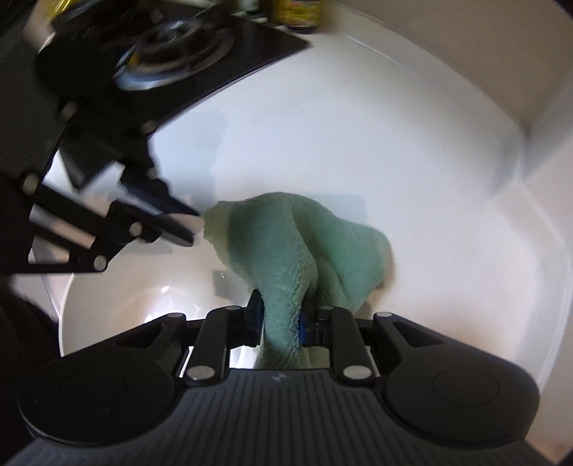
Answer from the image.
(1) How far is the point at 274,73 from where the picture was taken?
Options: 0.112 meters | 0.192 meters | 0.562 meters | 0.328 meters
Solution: 0.328 meters
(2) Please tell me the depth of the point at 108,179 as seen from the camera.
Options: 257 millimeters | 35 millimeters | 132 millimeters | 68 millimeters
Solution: 257 millimeters
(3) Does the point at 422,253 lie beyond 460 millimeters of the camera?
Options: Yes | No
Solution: No
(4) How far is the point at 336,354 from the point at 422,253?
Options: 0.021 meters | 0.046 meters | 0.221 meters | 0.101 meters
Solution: 0.221 meters
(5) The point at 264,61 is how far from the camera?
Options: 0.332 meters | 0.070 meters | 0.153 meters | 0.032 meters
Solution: 0.332 meters
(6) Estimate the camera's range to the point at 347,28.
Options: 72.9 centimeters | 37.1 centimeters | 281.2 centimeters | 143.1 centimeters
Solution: 37.1 centimeters
